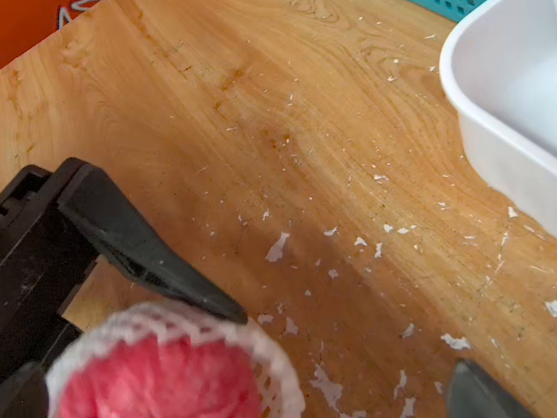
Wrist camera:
From this vantage point, how far off is the spot at pixel (543, 110)? Report lengths in cm.
=> 25.0 centimetres.
What is the direct line distance between the spot at pixel (259, 248) and the spot at pixel (543, 110)? Report lengths in cm.
=> 18.2 centimetres.
the spot at pixel (6, 286) vs the spot at pixel (495, 223), which is further away
=> The spot at pixel (495, 223).
What's the straight distance from the spot at pixel (495, 223) over to the spot at pixel (6, 286)? Report lengths in cm.
=> 22.6 centimetres.
At what distance from the camera does the spot at pixel (398, 139) appear? Report lengths in cm.
=> 27.7 centimetres.
How far is the spot at pixel (393, 75) from the spot at pixel (398, 139)? Report lengths in cm.
=> 5.8 centimetres.
Can you tell how far the spot at pixel (259, 248) is from the camera? Report lengths in cm.
=> 26.7 centimetres.
